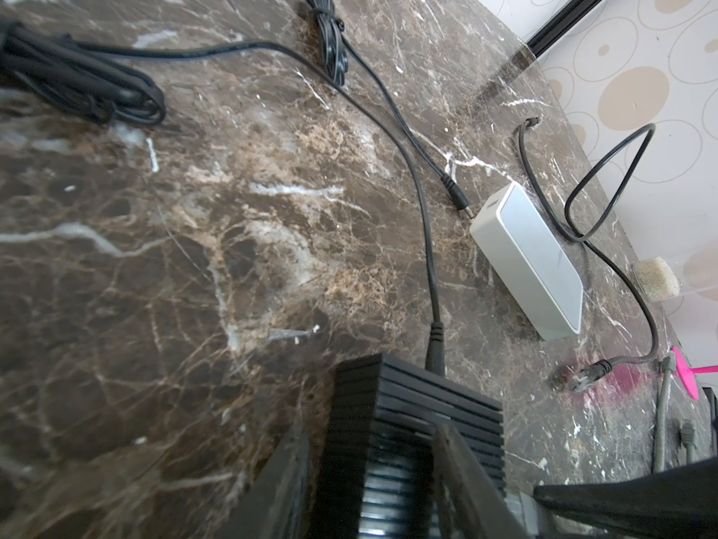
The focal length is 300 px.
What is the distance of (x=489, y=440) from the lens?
0.370ft

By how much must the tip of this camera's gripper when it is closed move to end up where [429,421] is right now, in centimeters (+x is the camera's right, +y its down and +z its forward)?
(2.1, -0.3, 0.6)

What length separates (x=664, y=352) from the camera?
16.40 inches

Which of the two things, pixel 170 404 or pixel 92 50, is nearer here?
pixel 170 404

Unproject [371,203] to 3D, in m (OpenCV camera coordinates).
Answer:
(0.007, -0.033, 0.162)

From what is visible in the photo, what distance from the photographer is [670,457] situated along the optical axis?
0.293 m

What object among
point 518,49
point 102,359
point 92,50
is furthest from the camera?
point 518,49

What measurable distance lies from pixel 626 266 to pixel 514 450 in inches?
18.20

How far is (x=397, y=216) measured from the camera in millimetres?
171

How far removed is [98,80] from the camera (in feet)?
0.302

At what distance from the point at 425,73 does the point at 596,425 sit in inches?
11.80

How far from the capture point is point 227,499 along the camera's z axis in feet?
0.280

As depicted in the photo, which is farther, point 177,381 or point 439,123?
point 439,123

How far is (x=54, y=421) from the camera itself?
2.86 inches

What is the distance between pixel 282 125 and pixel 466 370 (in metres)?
0.149

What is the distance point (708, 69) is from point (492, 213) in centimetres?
64.2

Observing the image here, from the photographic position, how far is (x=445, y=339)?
15.9 cm

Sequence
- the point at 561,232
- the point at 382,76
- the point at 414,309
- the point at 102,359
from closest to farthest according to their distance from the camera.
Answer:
the point at 102,359 → the point at 414,309 → the point at 382,76 → the point at 561,232

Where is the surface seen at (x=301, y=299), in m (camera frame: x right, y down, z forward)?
(-0.022, 0.011, 0.119)

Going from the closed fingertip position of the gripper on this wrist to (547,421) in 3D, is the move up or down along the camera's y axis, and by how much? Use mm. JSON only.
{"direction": "down", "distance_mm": 40}

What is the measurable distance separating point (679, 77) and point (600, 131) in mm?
126

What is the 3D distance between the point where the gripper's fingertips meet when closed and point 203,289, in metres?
0.069

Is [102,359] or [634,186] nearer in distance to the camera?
[102,359]

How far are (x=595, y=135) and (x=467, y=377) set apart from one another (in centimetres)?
70.3

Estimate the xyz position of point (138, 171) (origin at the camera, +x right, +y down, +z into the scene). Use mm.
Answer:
(-72, -30, 101)

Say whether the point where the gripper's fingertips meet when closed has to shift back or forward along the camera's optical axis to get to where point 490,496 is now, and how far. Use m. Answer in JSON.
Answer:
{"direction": "back", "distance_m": 0.030}

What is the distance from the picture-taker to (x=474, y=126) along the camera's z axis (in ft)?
0.937
